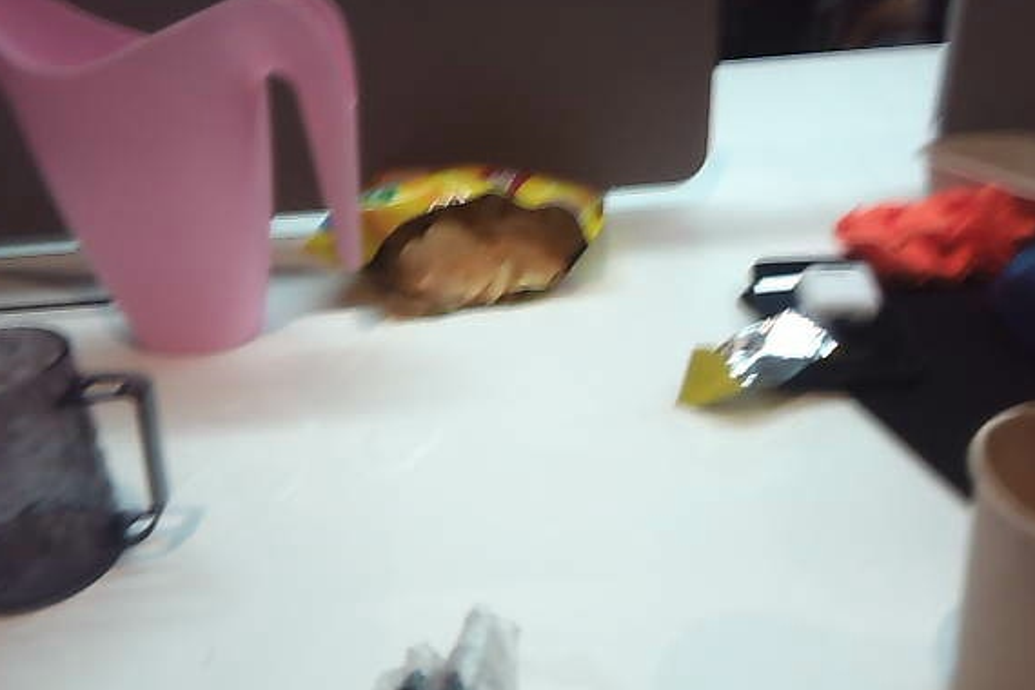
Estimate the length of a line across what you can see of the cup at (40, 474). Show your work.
Physical span ≈ 11.9 cm
Opposite edges: (19, 325), (58, 602)
Span in the image = √((58 - 19)² + (602 - 325)²) = 280 px
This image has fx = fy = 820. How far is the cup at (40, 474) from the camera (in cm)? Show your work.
Depth = focal length × physical span / span in the image = 820 × 11.9 / 280 = 34.9 cm
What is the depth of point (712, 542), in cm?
34.9
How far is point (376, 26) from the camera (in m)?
0.648
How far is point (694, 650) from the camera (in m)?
0.298
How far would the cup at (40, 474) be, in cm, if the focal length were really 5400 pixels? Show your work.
Depth = focal length × physical span / span in the image = 5400 × 11.9 / 280 = 229.5 cm
